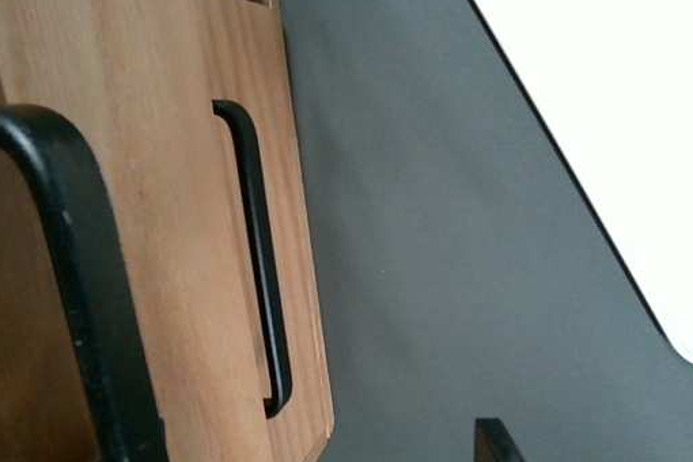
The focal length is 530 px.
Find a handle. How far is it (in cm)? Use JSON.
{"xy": [234, 113], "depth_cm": 25.0}
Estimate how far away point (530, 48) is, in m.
0.313
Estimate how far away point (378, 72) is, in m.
0.350
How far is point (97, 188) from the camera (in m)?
0.103
